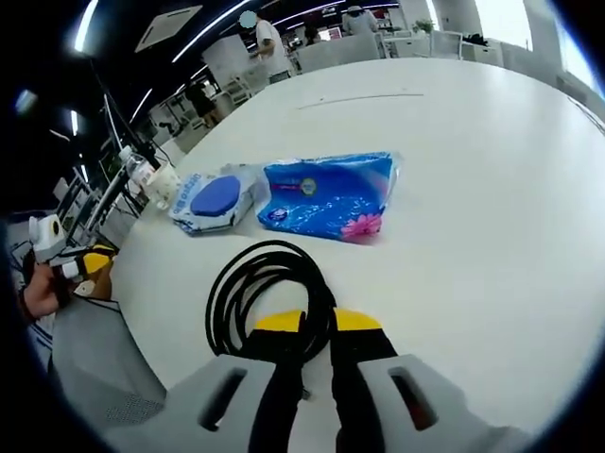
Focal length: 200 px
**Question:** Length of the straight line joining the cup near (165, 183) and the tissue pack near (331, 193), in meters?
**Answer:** 0.310 m

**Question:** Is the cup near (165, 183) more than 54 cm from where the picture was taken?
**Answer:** No

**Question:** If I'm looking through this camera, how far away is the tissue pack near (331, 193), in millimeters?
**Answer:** 191 mm

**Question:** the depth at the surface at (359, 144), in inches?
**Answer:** 9.7 in

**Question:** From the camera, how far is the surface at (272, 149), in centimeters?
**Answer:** 32.6 cm

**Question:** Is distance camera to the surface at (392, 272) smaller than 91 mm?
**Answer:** No

